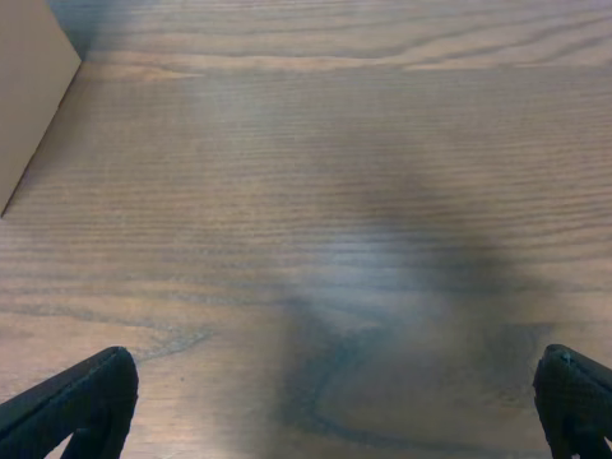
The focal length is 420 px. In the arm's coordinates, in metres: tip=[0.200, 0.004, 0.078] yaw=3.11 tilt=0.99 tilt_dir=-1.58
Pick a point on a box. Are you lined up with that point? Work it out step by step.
Box: pixel (1, 56)
Spot straight below the gripper: (337, 428)
Error right in the picture: about -0.180 m
Error up in the picture: about 0.171 m
Picture right, in the arm's axes = (cos(yaw), sin(yaw)) = (cos(3.11), sin(3.11)) = (-1.000, 0.032)
Picture up, in the arm's axes = (-sin(yaw), cos(yaw)) = (-0.032, -1.000)
Move = error right * picture right + error up * picture up = -0.180 * (-1.000, 0.032) + 0.171 * (-0.032, -1.000) = (0.175, -0.177) m
New position = tip + move = (0.200, 0.004) + (0.175, -0.177) = (0.375, -0.173) m
Distance to move = sqrt(0.175^2 + (-0.177)^2) = 0.249 m
Lined up (within 0.02 m)? 0.249 >= 0.02, so no
